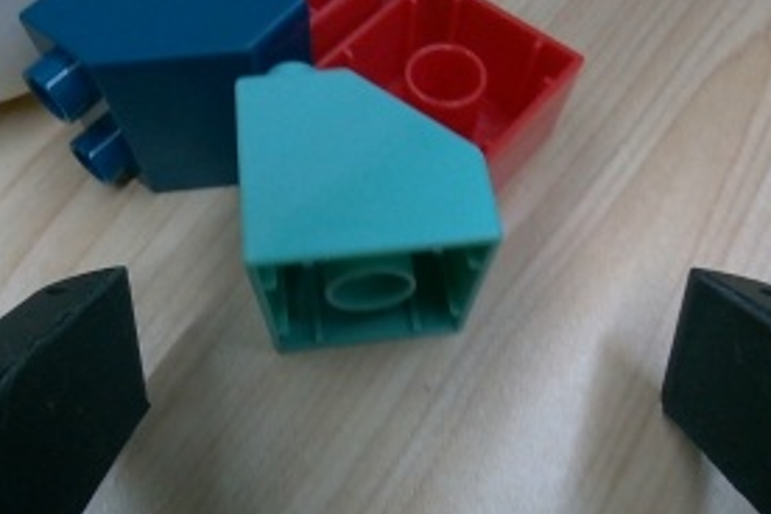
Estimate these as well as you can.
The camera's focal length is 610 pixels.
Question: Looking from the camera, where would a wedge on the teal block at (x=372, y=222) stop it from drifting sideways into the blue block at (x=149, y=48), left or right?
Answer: Left

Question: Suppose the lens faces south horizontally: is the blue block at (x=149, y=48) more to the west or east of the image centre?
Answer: East

